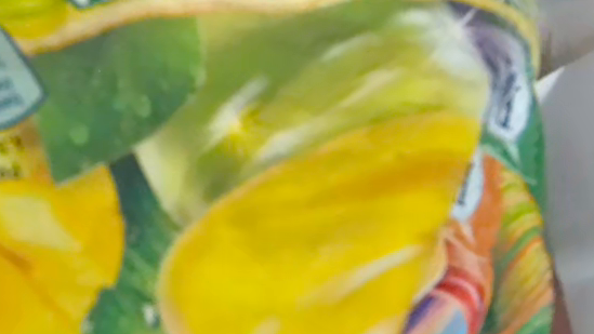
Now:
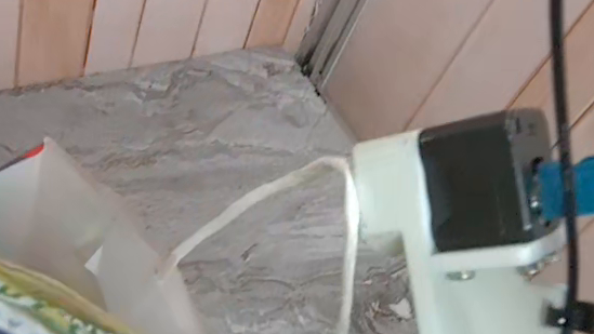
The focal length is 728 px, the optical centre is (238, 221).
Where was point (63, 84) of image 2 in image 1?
out of view
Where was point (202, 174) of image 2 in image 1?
out of view
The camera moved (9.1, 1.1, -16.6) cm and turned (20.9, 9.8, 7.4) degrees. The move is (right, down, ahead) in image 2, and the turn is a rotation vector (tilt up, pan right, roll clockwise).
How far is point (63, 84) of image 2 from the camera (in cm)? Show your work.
Same point in image 1: out of view, so can't triangulate
Depth ≈ 67.1 cm
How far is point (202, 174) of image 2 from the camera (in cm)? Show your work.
Same point in image 1: out of view, so can't triangulate
Depth ≈ 66.4 cm
